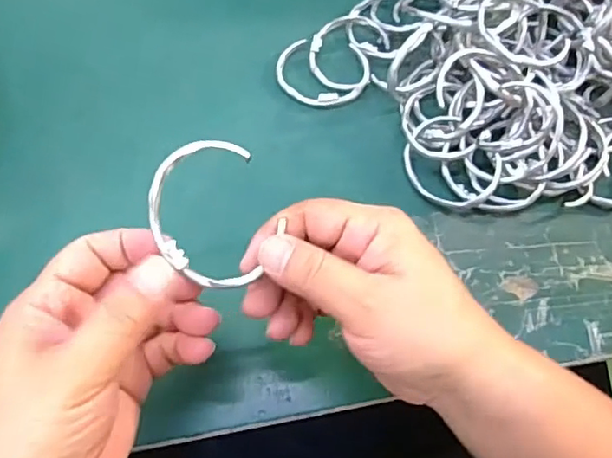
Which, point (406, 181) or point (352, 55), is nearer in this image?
point (406, 181)

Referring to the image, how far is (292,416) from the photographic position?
0.32 m

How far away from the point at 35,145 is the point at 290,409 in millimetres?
236

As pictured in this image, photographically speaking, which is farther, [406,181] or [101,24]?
[101,24]

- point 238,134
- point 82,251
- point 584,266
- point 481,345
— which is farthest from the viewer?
point 238,134

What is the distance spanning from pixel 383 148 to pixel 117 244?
0.19m

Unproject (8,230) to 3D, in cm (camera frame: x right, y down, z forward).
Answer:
(-18.4, -0.1, 36.0)

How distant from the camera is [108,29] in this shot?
40.4cm

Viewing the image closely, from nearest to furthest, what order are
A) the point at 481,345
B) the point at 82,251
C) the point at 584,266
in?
the point at 481,345, the point at 82,251, the point at 584,266

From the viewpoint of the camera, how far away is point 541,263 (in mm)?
342

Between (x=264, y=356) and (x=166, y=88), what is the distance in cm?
19.7

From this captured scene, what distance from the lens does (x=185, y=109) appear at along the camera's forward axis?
388 millimetres

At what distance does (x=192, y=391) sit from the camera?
12.73 inches

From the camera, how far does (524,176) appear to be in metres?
0.34

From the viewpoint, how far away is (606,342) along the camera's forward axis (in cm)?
32.8

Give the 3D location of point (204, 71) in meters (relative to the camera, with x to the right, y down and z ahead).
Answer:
(-0.073, -0.116, 0.400)

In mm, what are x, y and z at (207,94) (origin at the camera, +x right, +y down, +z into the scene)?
(-69, -97, 394)

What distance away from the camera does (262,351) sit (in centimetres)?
34.4

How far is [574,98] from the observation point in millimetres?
359

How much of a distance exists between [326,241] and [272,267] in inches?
1.05

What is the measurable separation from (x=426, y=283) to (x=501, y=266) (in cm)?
13.8

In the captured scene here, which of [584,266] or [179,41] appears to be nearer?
[584,266]

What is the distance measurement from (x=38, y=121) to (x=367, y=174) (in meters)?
0.22
